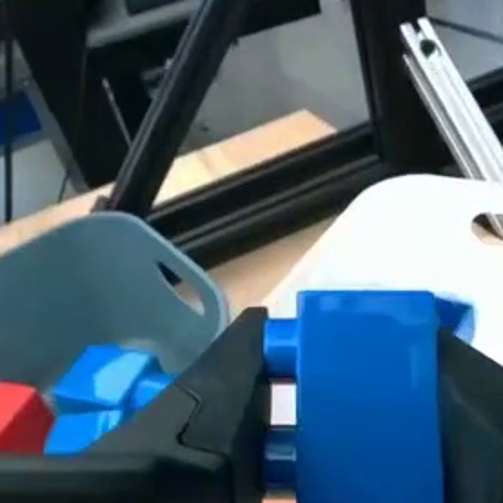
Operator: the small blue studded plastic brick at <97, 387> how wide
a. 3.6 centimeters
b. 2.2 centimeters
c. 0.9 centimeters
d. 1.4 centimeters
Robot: a
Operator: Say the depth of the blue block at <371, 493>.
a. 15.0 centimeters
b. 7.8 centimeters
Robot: b
